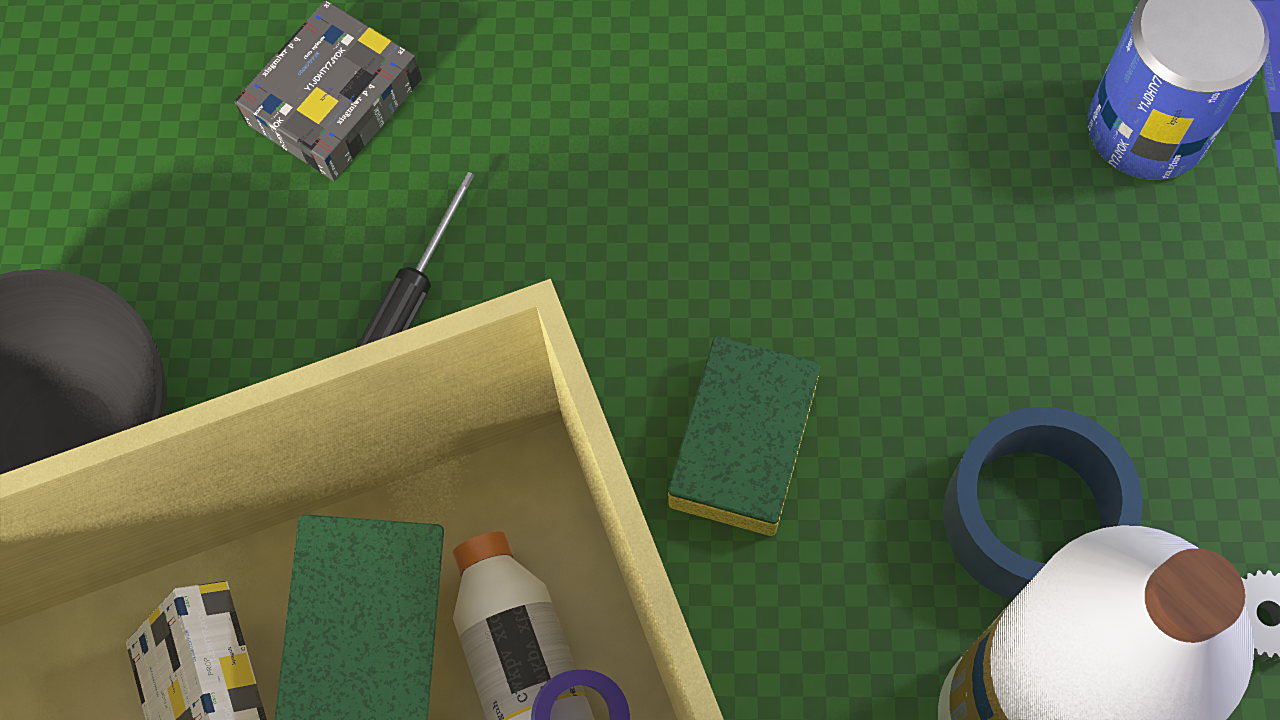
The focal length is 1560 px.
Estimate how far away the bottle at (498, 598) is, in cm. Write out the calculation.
Real span ~ 9.4 cm
Opposite edges: (477, 536), (533, 700)
Span in pixels = sqrt((533 - 477)**2 + (700 - 536)**2) = 173 px
Depth = focal length * real span / span in pixels = 1560 * 9.4 / 173 = 84.8 cm
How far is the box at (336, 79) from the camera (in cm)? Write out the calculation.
Real span ~ 9.2 cm
Opposite edges: (280, 145), (377, 32)
Span in pixels = sqrt((377 - 280)**2 + (145 - 32)**2) = 149 px
Depth = focal length * real span / span in pixels = 1560 * 9.2 / 149 = 96.3 cm
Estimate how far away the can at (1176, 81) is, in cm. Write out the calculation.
Real span ~ 7.0 cm
Opposite edges: (1115, 52), (1233, 108)
Span in pixels = sqrt((1233 - 1115)**2 + (108 - 52)**2) = 131 px
Depth = focal length * real span / span in pixels = 1560 * 7.0 / 131 = 83.4 cm
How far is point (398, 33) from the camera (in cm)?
99.1
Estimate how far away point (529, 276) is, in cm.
92.8
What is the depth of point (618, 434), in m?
0.89
